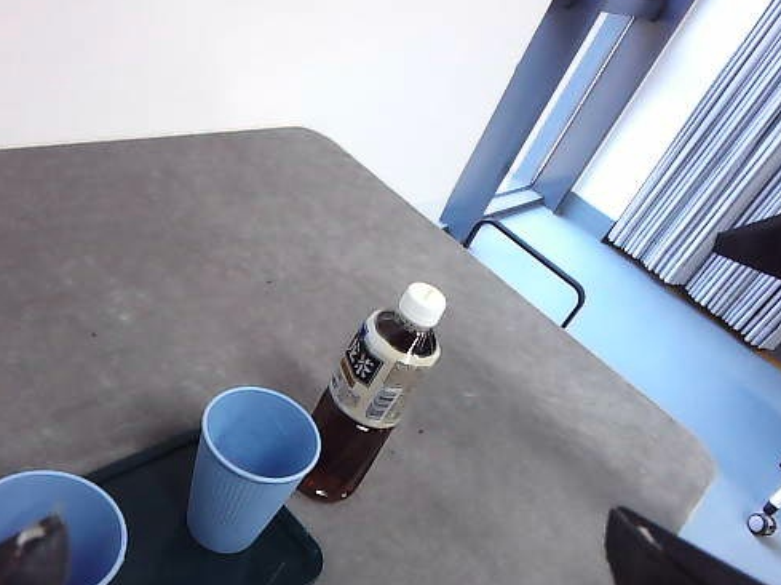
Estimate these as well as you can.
tool tip to the cap at (x=420, y=306): 41.1 cm.
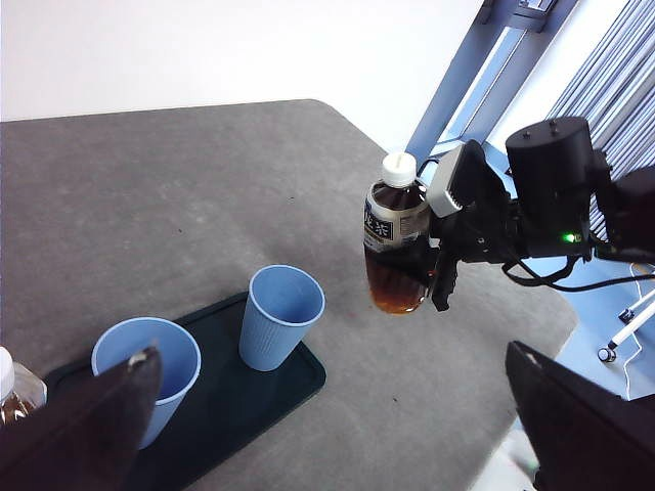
tool tip to the cap at (x=399, y=164): 35.4 cm.
